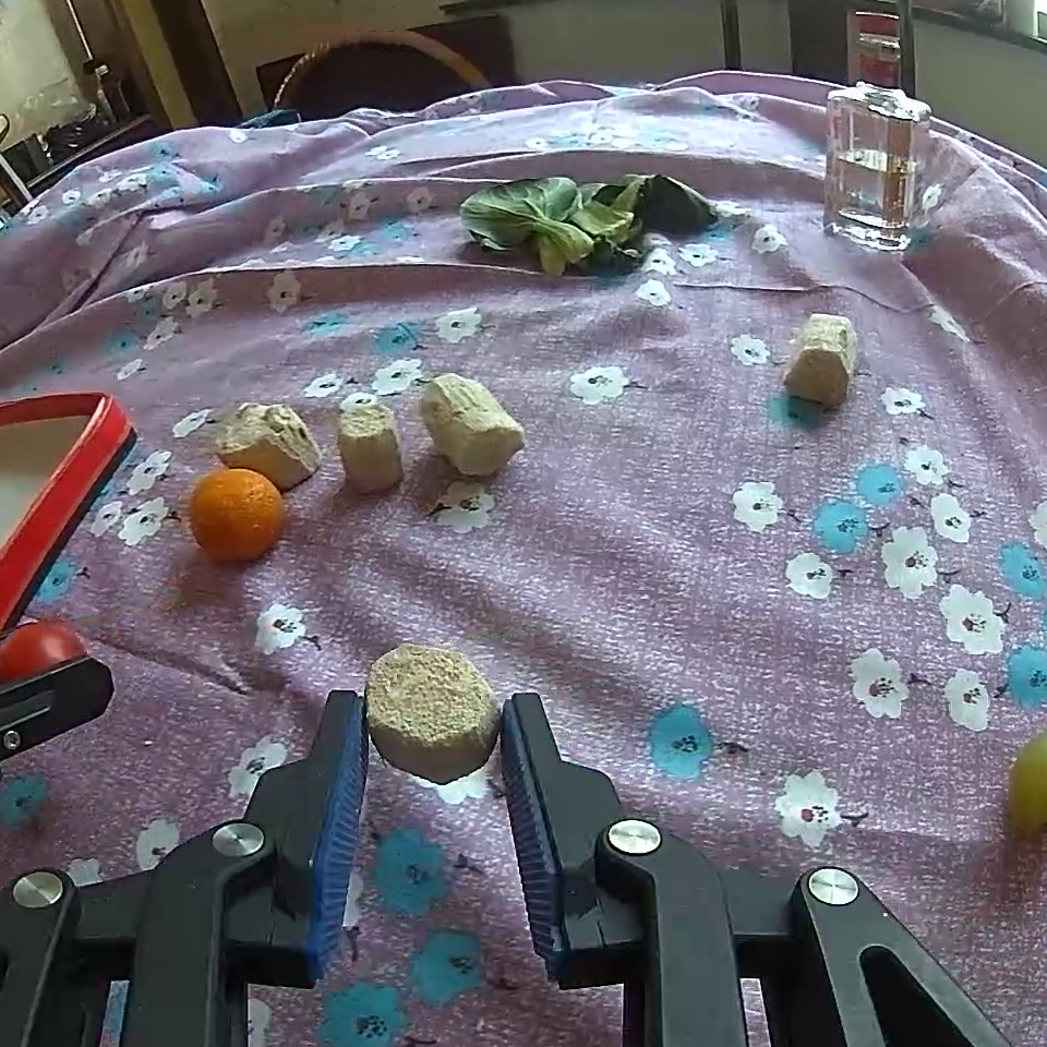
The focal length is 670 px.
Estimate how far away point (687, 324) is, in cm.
27.5
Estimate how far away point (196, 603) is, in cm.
23.7
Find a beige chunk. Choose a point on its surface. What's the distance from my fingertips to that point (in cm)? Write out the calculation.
Where the fingertips would meet: at (431, 722), depth ~ 12.9 cm
Beige chunk: at (431, 710), depth ~ 11.7 cm
Ahead = object depth - fingertip depth = 11.7 - 12.9 = -1.2 cm
Right of the fingertips ~ 0.0 cm
Down from the fingertips ~ -0.6 cm
Straight-line distance = sqrt(ahead**2 + right**2 + down**2) = sqrt((-1.2)**2 + 0.0**2 + (-0.6)**2) = 1.3 cm
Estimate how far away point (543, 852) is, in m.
0.077
